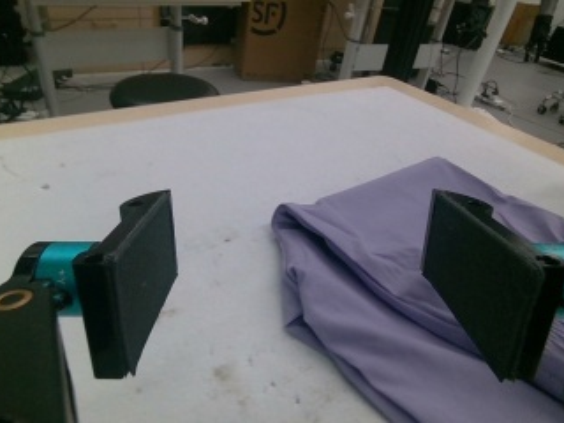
In the real scene, the shorts at pixel (385, 256) and the point at (538, 126) are separated by 2.974m, point to point.
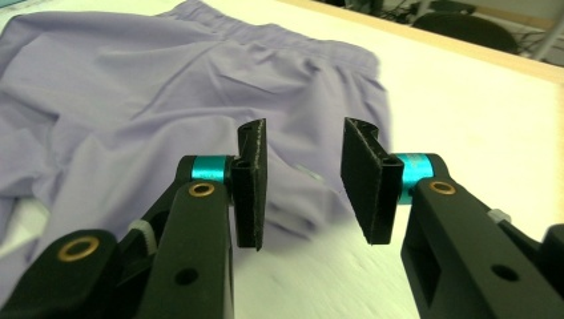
In the real scene, the point at (514, 103) and the fabric at pixel (135, 100) are separated by 0.347m, point to point.
